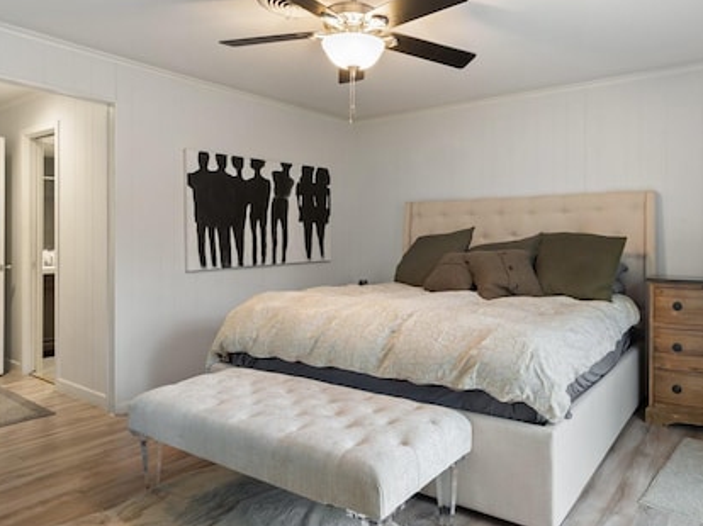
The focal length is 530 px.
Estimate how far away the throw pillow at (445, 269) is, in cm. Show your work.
Edges: (424, 282), (473, 282)
True size ≈ 34.0 cm
Size in pixels = 473 - 424 = 49 px
Depth = focal length · true size / size in pixels = 530 · 34.0 / 49 = 367.8 cm
